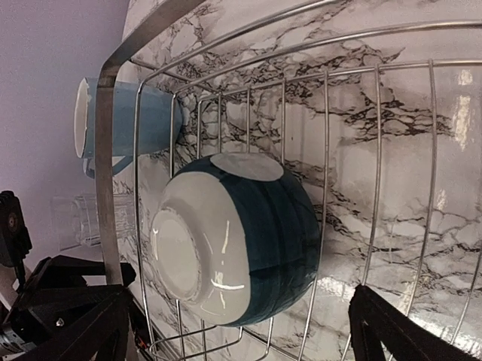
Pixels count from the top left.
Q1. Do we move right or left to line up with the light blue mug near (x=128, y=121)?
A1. left

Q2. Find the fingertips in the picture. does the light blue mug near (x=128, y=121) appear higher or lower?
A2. higher

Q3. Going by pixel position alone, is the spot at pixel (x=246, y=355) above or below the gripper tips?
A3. below

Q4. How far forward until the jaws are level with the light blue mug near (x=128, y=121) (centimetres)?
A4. 17.1 cm

